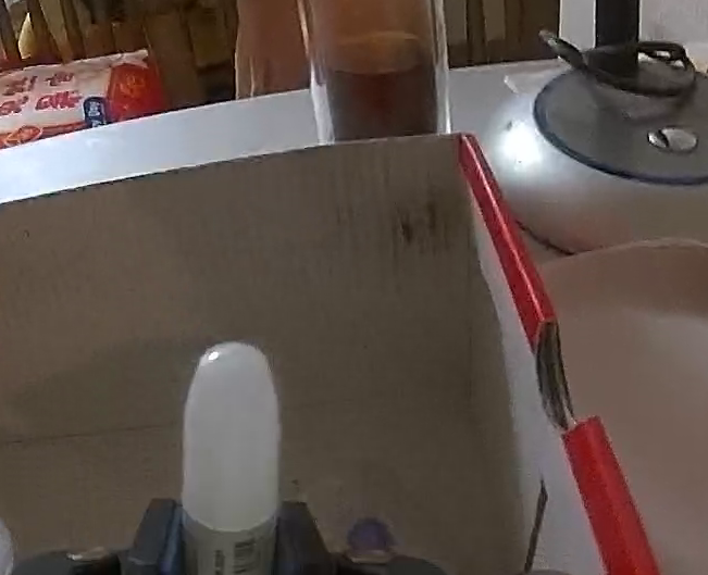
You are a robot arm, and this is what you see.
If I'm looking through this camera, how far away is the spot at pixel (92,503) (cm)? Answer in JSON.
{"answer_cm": 27.4}
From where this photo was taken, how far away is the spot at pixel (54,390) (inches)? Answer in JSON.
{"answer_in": 11.1}
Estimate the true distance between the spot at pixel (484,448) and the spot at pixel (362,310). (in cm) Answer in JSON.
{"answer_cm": 6.2}
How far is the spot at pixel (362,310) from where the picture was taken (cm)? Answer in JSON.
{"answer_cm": 27.6}
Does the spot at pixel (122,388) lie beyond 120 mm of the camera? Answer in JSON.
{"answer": true}
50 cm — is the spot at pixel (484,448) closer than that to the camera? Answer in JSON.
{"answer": true}
